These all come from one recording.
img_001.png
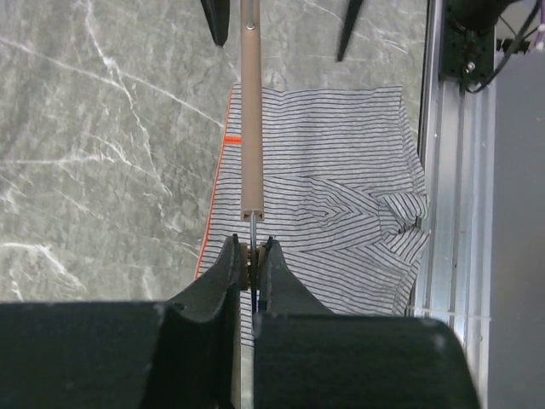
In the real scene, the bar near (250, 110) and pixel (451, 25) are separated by 44.6 cm, point to point.
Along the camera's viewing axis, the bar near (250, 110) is 15.5 cm out.
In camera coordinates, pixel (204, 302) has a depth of 7.9 cm.
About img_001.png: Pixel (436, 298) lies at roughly 39.2 cm from the camera.
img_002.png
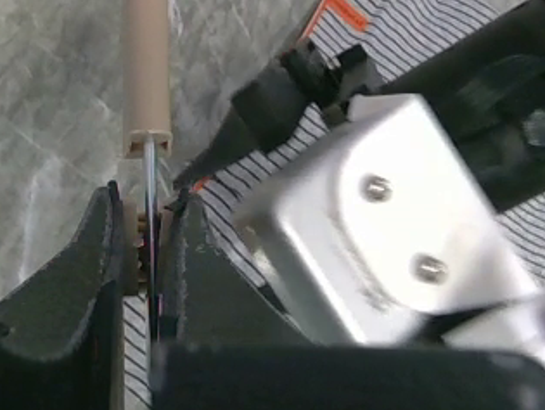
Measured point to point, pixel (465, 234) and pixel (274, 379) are 11.9 cm apart.
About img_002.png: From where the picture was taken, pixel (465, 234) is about 14.7 cm away.
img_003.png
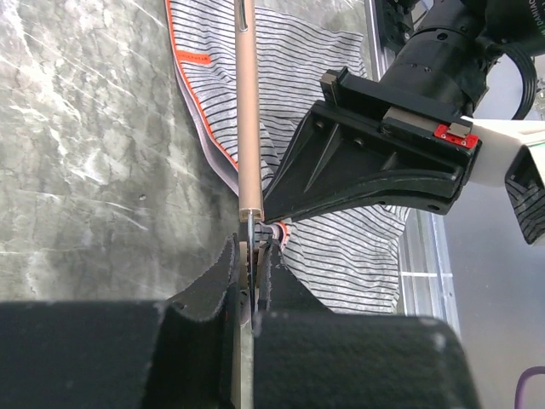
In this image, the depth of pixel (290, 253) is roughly 28.1 cm.
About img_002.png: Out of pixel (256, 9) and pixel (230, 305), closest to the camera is pixel (230, 305).
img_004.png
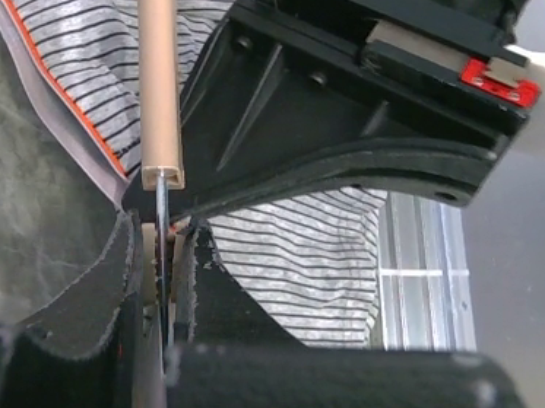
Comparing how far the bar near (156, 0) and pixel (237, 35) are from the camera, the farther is pixel (237, 35).
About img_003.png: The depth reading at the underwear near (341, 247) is 31.1 cm.
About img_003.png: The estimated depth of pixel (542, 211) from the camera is 15.7 cm.
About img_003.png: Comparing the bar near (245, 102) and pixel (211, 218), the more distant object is pixel (211, 218).
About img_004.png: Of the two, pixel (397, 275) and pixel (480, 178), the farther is pixel (397, 275).
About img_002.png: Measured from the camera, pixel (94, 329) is 7.7 cm away.
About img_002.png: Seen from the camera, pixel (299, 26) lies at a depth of 38.4 cm.
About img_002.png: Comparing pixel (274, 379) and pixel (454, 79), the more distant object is pixel (454, 79).
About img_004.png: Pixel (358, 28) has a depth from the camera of 18.6 cm.
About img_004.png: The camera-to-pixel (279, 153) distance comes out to 19.4 cm.
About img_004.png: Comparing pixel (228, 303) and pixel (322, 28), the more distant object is pixel (322, 28).
